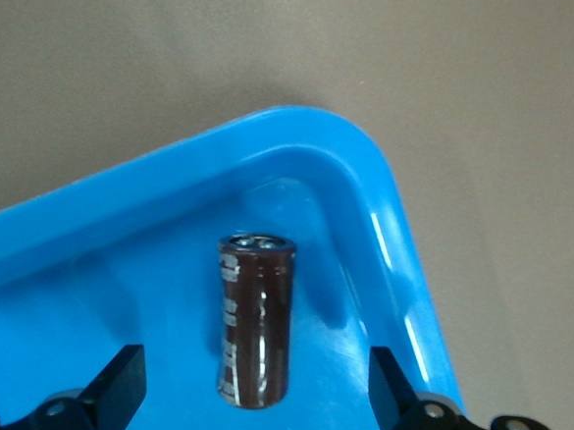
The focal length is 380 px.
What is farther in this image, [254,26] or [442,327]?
[442,327]

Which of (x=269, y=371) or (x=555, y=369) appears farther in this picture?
(x=555, y=369)

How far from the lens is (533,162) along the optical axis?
16.4cm

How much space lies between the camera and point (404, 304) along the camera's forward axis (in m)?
0.136

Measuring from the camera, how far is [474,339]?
0.176m

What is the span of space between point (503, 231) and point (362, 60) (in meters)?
0.096

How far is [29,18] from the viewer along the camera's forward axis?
13.7cm

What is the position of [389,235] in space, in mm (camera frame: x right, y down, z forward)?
(35, 7, 130)

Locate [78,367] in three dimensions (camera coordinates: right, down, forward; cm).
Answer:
(-8.8, 6.5, 15.7)

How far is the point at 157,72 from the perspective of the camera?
0.144 m

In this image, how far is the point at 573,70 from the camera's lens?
15.8 centimetres

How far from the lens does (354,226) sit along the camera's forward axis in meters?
0.140

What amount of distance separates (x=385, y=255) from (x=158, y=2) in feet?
0.406

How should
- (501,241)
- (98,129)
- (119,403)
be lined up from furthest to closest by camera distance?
(501,241) > (98,129) > (119,403)

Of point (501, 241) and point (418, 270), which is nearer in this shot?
point (418, 270)

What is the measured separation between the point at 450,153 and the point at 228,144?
0.096 meters

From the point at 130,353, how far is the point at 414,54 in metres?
0.158

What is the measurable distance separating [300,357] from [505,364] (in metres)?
0.100

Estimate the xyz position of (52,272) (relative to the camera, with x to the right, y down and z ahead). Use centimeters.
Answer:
(-9.4, 2.3, 14.9)

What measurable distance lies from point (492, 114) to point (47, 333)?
0.205m

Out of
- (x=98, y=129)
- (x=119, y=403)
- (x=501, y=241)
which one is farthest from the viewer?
(x=501, y=241)

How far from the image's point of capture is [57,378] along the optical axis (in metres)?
0.157

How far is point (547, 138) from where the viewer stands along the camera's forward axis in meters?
0.162
